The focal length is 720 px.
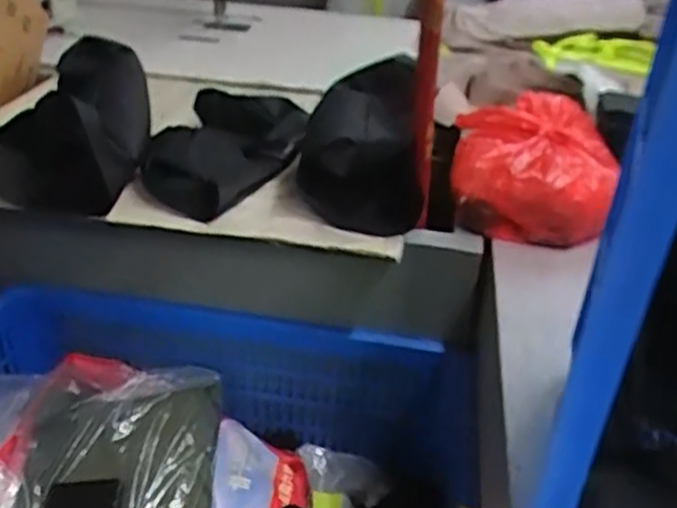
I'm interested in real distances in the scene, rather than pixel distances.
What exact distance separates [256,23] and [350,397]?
32.54 inches

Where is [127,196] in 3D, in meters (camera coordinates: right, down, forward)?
(-0.236, -0.064, 0.805)

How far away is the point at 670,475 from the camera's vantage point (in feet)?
1.503

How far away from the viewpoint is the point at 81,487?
0.798m

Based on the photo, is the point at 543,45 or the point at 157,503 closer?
the point at 157,503

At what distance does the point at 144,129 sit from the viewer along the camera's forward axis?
0.848 metres

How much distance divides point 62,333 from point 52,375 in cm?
5.4

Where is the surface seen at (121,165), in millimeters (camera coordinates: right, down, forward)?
(-232, -95, 773)

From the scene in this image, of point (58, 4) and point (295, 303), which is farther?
point (58, 4)

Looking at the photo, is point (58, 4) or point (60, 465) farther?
point (58, 4)

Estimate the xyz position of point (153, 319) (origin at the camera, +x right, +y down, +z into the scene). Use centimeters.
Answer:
(-23.6, 8.4, 92.1)

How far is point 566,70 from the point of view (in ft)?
3.681

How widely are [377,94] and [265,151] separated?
17.0 centimetres

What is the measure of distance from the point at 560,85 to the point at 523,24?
26.1 cm

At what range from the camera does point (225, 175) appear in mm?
846

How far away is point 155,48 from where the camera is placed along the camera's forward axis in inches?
55.59

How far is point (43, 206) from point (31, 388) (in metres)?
0.238

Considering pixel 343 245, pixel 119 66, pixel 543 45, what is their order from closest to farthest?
pixel 343 245 → pixel 119 66 → pixel 543 45

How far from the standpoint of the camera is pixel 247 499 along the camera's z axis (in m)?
0.852

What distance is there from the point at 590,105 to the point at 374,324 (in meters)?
0.479

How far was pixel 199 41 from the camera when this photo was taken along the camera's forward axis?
1.377 meters

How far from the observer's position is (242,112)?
0.944 m

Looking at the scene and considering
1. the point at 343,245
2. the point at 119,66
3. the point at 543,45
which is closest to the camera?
the point at 343,245
